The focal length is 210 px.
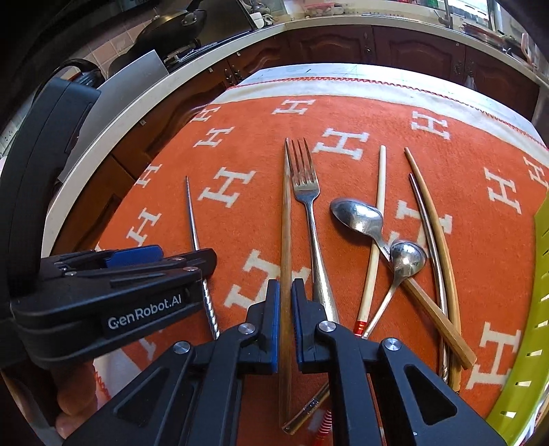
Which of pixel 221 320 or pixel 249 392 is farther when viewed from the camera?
pixel 221 320

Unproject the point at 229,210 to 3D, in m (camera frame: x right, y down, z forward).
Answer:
(-0.046, -0.020, 0.175)

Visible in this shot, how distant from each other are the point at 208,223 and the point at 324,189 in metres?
0.102

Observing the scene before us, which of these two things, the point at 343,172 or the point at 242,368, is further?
the point at 343,172

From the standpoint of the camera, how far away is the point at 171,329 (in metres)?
0.134

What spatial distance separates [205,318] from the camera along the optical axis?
133 mm

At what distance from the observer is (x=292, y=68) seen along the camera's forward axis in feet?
1.170

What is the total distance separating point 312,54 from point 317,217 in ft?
2.945

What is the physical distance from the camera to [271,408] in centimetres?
9.3

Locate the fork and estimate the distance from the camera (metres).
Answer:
(306,192), 0.159 metres

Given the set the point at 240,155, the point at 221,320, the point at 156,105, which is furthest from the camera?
the point at 156,105

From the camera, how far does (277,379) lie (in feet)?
0.335

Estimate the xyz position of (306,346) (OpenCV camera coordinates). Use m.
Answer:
(0.009, 0.043, 0.072)

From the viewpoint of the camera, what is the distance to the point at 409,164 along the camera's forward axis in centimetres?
15.1

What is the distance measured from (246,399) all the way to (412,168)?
212mm

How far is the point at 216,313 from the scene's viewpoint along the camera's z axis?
0.133 meters

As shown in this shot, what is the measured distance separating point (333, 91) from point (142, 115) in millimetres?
355

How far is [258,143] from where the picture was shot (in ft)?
0.705

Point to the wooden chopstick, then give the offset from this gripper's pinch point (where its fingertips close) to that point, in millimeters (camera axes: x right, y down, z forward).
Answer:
(285,220), offset (1, -47, 22)
